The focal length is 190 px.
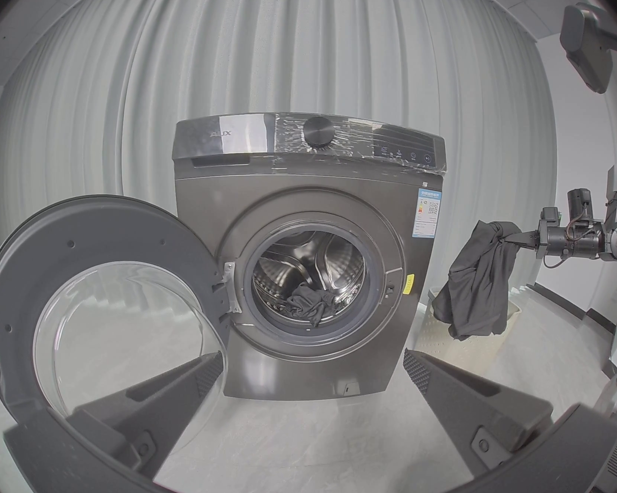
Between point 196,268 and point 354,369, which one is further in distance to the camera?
point 354,369

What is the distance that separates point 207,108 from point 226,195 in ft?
2.437

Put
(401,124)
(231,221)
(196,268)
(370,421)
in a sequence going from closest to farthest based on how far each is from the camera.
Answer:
(196,268) < (231,221) < (370,421) < (401,124)

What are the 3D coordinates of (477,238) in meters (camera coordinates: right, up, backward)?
(0.370, 0.022, -0.337)

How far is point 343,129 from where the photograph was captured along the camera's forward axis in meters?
0.339

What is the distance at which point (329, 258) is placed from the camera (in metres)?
0.733

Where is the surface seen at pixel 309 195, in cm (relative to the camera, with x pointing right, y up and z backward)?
(0.1, 10.2, -38.0)

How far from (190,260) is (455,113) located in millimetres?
1385

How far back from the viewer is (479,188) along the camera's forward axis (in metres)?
0.930

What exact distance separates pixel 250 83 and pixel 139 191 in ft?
2.522

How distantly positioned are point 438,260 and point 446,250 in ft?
0.270

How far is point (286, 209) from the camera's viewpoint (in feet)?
1.271

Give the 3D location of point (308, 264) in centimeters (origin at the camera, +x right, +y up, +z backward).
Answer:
(0.0, -6.6, -72.3)

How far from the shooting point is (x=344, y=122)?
0.337 m

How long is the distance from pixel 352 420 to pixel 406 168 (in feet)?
2.478

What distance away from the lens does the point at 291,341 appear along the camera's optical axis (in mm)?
478

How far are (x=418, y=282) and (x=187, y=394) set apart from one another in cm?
51.3

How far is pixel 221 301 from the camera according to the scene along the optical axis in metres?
0.377

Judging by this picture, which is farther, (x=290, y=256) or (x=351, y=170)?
(x=290, y=256)

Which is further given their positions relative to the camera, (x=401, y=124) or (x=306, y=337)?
(x=401, y=124)

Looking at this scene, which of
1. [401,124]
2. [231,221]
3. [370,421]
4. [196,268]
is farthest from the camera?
[401,124]

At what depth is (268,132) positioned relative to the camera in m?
0.330

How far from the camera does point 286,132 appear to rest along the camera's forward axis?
33.2 cm
